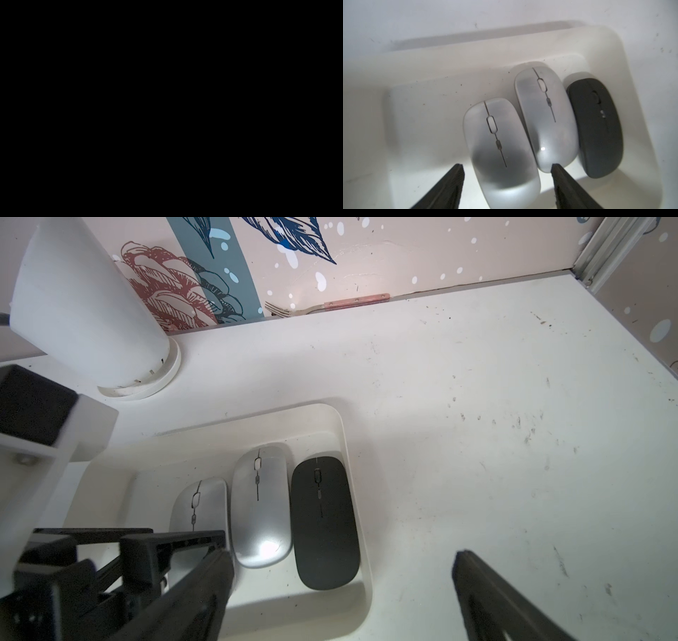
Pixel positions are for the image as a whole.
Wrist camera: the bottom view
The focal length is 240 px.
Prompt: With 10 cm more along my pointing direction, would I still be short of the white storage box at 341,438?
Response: yes

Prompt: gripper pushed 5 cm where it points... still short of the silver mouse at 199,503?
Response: yes

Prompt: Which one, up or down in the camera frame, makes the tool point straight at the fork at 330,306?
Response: Shift up.

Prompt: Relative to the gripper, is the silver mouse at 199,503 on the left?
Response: yes

